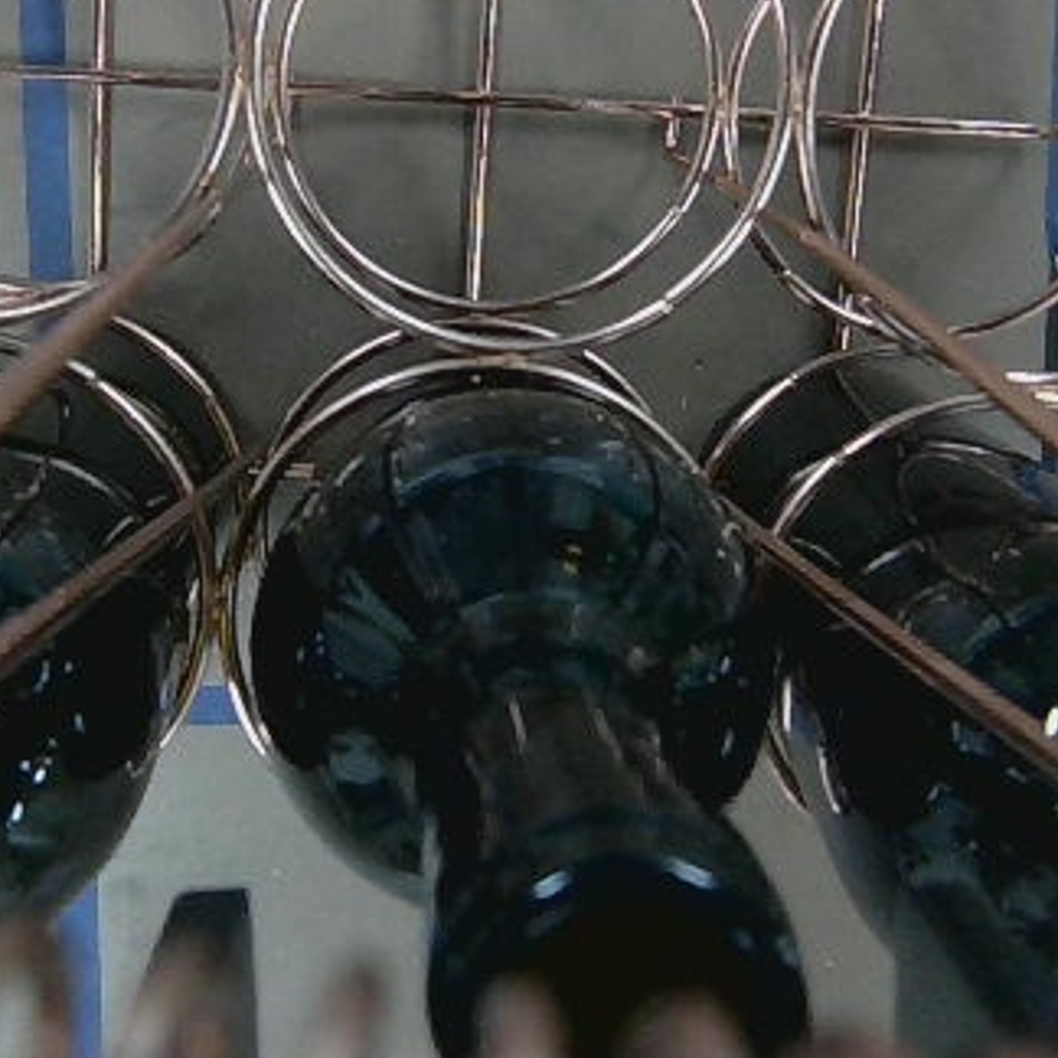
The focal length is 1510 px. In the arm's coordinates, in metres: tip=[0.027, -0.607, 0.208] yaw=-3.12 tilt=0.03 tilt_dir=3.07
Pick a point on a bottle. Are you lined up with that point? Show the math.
Bottle: pixel (968, 511)
Going straight down, the gripper lands at: (571, 953)
Gap right in the picture ≈ 0.072 m
Gap up in the picture ≈ 0.031 m
Picture right, in the arm's axes = (cos(yaw), sin(yaw)) = (cos(-3.12), sin(-3.12)) = (-1.000, -0.022)
Picture up, in the arm's axes = (-sin(yaw), cos(yaw)) = (0.022, -1.000)
Move = gap right × picture right + gap up × picture up = 0.072 × (-1.000, -0.022) + 0.031 × (0.022, -1.000) = (-0.071, -0.033) m
New position = tip + move = (0.027, -0.607) + (-0.071, -0.033) = (-0.044, -0.640) m
Distance to move = √((-0.071)² + (-0.033)²) = 0.078 m
Lined up (within 0.02 m)? 0.078 ≥ 0.02, so no
